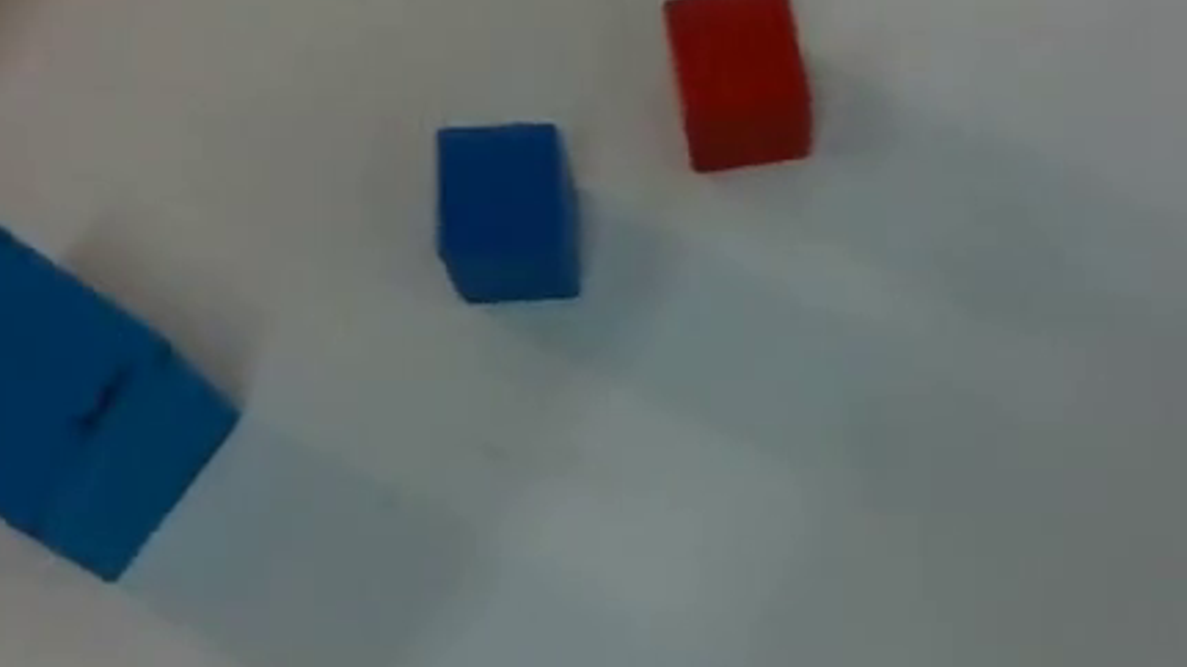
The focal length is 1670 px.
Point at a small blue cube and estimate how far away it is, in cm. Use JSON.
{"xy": [510, 210], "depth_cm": 37.3}
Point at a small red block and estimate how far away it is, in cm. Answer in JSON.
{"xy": [736, 45], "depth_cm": 38.0}
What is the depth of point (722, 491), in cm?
38.2
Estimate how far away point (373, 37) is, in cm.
41.8
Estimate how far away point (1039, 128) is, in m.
0.40
